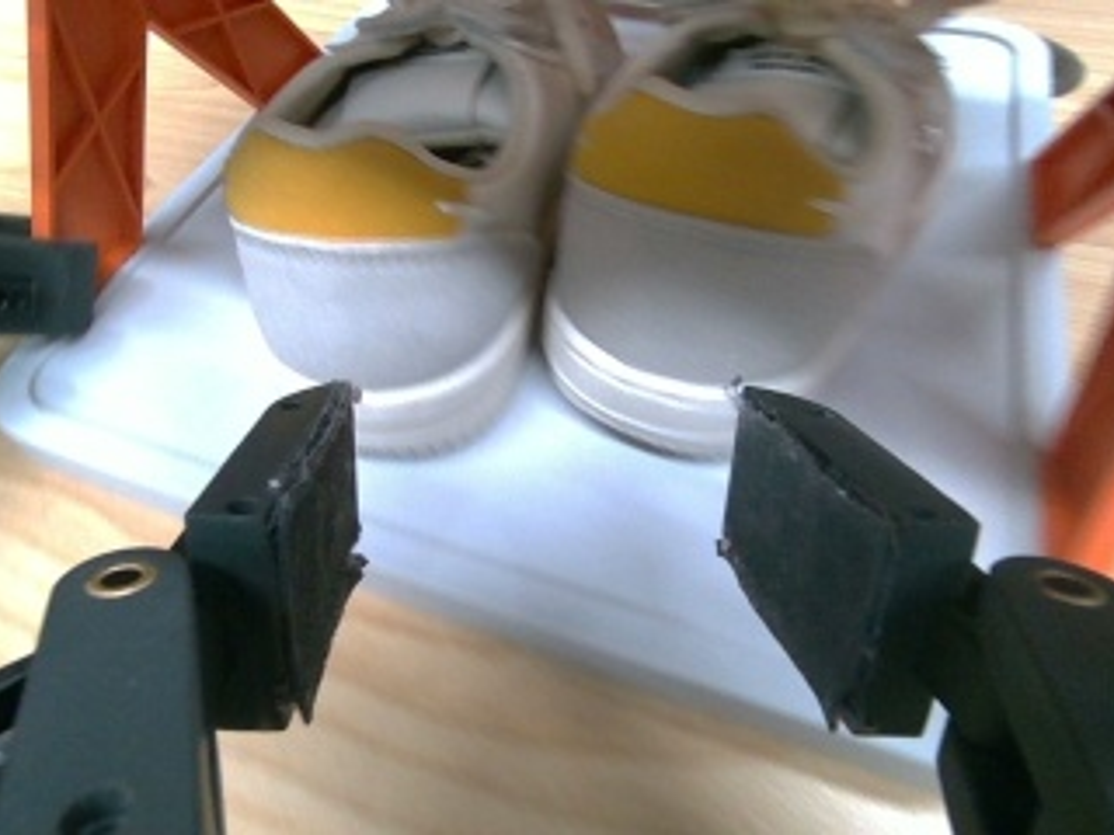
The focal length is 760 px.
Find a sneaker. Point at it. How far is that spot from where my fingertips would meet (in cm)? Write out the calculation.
Where the fingertips would meet: pixel (541, 475), depth ≈ 11.2 cm
Sneaker: pixel (398, 158), depth ≈ 13.9 cm
Forward = object depth - fingertip depth = 13.9 - 11.2 = 2.7 cm
Right of the fingertips ≈ -2.4 cm
Down from the fingertips ≈ -5.6 cm
Straight-line distance = sqrt(forward^2 + right^2 + down^2) = sqrt(2.7^2 + (-2.4)^2 + (-5.6)^2) = 6.7 cm
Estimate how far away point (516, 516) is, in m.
0.16
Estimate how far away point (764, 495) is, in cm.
9.5
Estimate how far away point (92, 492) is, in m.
0.18
